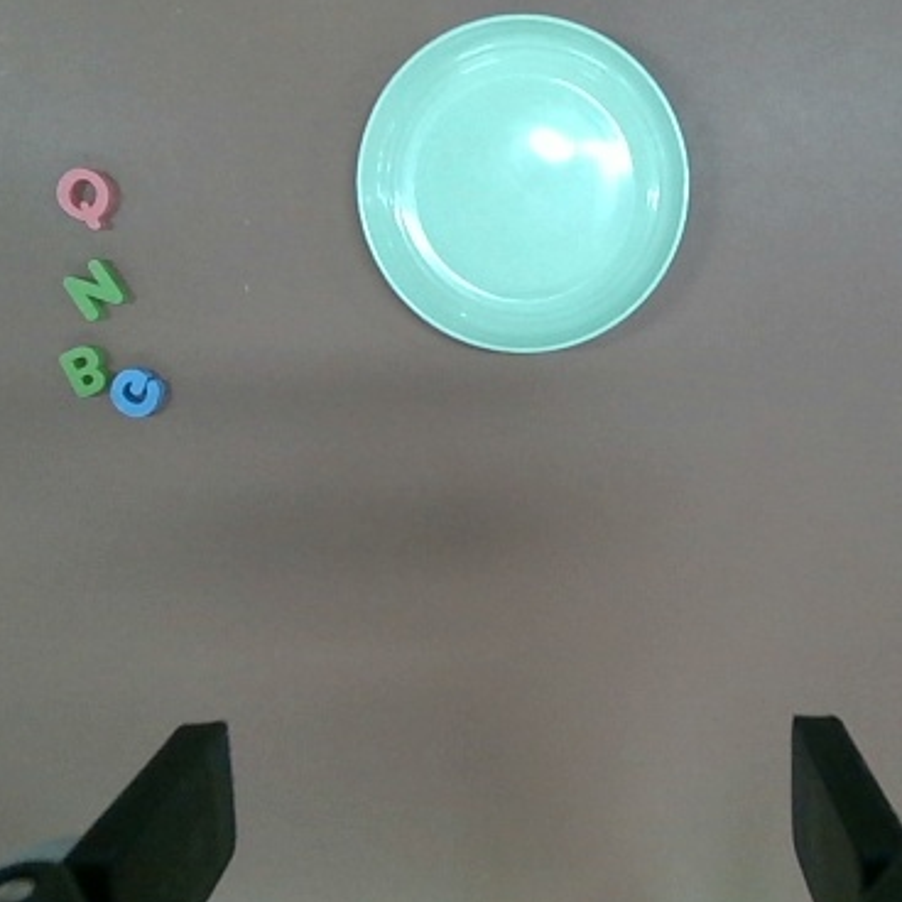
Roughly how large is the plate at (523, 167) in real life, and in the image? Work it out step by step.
Actual size ≈ 19.9 cm
Edges: (523, 15), (523, 351)
Apparent size = 351 − 15 = 336 px
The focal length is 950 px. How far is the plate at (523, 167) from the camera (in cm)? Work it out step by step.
Depth = focal length × actual size / apparent size = 950 × 19.9 / 336 = 56.3 cm
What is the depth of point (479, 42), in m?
0.563
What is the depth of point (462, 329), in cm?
58.6
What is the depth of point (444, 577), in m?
0.635
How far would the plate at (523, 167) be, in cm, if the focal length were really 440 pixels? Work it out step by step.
Depth = focal length × actual size / apparent size = 440 × 19.9 / 336 = 26.1 cm
